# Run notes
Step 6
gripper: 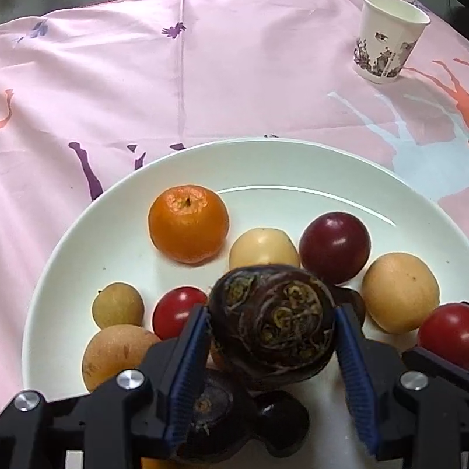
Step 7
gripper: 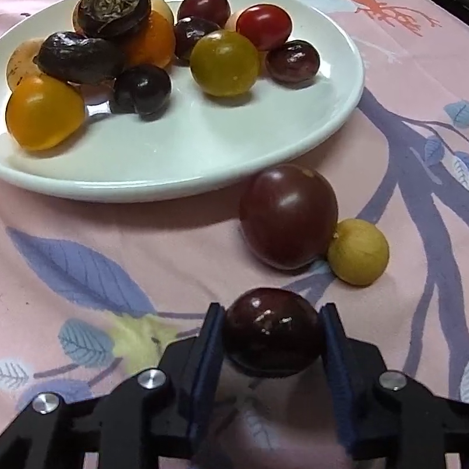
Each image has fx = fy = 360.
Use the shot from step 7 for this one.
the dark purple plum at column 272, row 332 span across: 3.1 cm
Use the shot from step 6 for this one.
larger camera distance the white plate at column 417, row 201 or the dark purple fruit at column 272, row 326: the white plate
